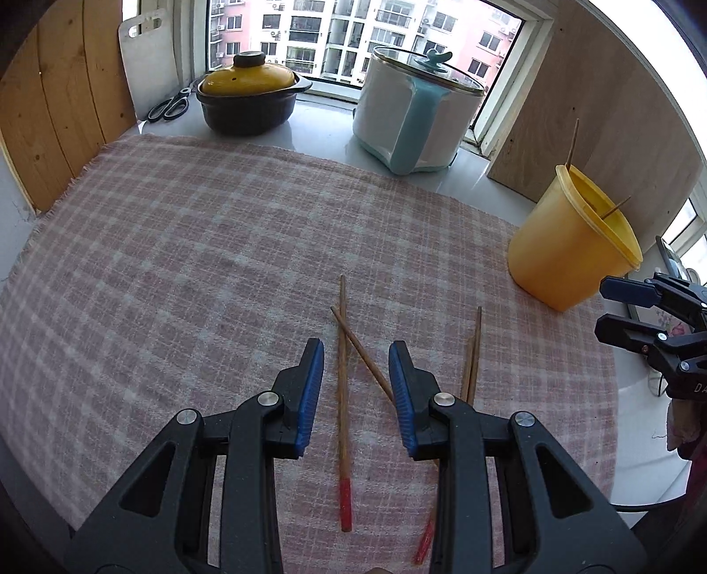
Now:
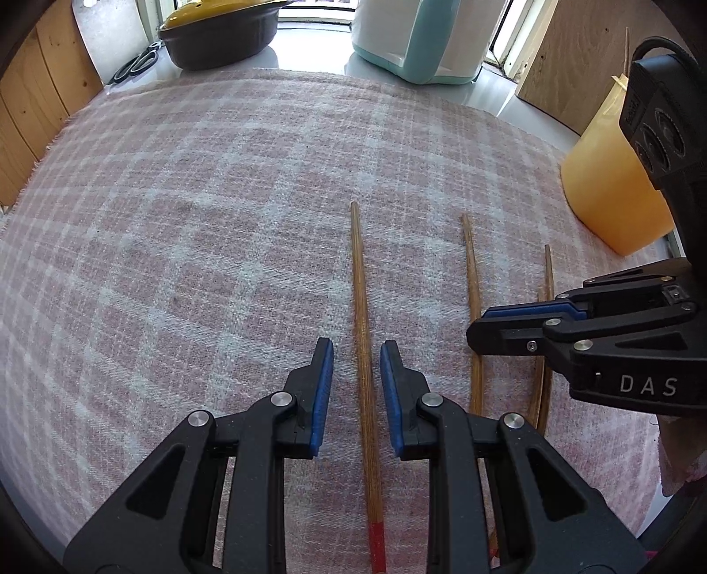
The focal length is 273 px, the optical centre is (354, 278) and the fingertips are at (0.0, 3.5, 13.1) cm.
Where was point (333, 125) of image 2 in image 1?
[333, 212]
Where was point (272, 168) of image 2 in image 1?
[289, 243]
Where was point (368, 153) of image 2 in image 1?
[355, 238]
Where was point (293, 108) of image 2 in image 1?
[304, 194]
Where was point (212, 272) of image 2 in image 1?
[248, 311]
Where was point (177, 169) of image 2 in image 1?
[219, 231]
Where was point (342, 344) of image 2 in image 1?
[329, 361]
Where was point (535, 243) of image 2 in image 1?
[471, 305]
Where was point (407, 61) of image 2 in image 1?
[393, 156]
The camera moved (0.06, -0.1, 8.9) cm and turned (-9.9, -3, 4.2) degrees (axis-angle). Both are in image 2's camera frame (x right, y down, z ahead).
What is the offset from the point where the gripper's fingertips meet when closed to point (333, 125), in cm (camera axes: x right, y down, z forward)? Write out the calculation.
Match in image 1: (333, 212)
Lens distortion: too large to triangulate
Depth ~ 18.6 cm
Right of the camera ~ -1.6 cm
Down from the camera ~ -11.9 cm
Offset = (right, down, depth) - fingertips = (-1.6, -11.9, 18.6) - (0.0, 3.5, 13.1) = (-1.6, -15.4, 5.5) cm
Between the fingers? no
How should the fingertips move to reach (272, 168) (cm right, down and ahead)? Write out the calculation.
Match in image 1: (289, 243)
Lens distortion: too large to triangulate
Depth ~ 16.3 cm
Right of the camera ~ -5.4 cm
Down from the camera ~ -7.3 cm
Offset = (right, down, depth) - fingertips = (-5.4, -7.3, 16.3) - (0.0, 3.5, 13.1) = (-5.4, -10.8, 3.2) cm
Between the fingers? no
